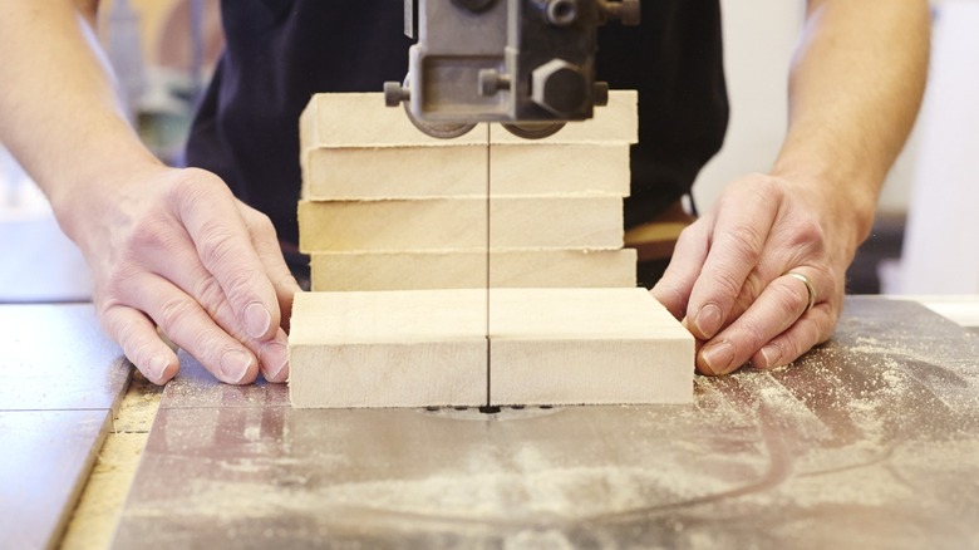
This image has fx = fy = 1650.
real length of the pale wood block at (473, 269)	16 cm
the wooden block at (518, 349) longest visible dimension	17 cm
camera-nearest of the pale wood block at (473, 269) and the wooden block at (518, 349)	The wooden block
